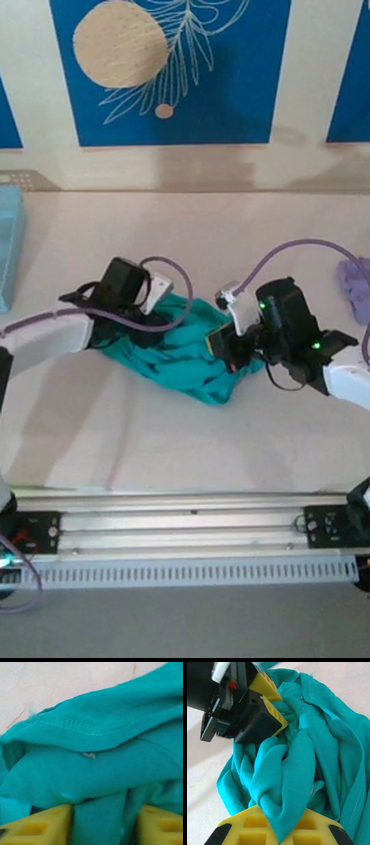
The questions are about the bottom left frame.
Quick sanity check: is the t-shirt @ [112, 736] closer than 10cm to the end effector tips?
Yes
